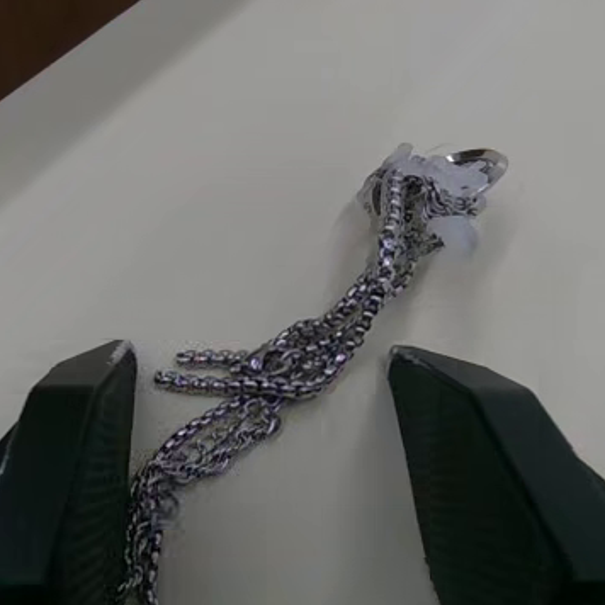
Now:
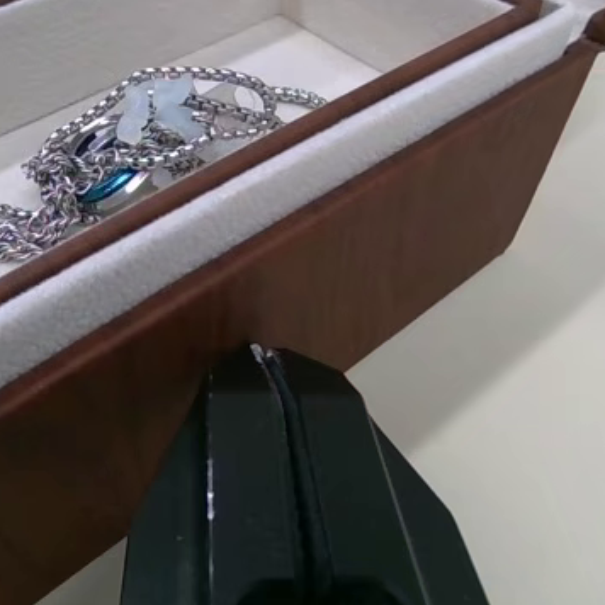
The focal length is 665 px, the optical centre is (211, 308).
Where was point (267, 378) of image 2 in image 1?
on the gripper
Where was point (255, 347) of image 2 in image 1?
on the gripper
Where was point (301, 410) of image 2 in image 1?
on the gripper
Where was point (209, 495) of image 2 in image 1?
on the gripper
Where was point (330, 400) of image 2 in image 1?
on the gripper
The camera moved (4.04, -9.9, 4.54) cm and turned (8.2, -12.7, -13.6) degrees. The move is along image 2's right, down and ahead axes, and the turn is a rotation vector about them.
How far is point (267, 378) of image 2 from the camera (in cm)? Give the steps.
Same point in image 1: it moves with the camera, so can't triangulate
Depth: about 8.5 cm
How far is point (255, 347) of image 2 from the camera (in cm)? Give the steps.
Same point in image 1: it moves with the camera, so can't triangulate
Depth: about 9.9 cm
